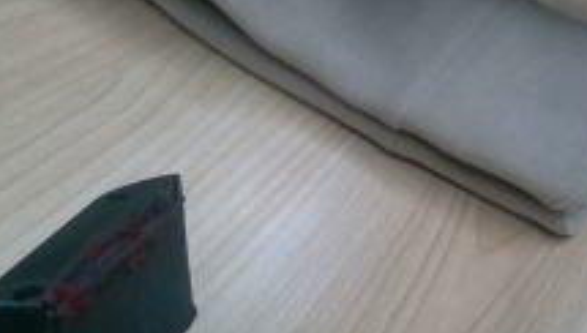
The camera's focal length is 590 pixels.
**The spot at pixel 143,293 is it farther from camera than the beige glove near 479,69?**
no

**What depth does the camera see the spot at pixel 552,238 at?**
It's roughly 6.4 inches from the lens.

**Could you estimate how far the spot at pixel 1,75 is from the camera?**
Roughly 8.2 inches.

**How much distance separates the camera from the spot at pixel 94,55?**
Roughly 8.5 inches.

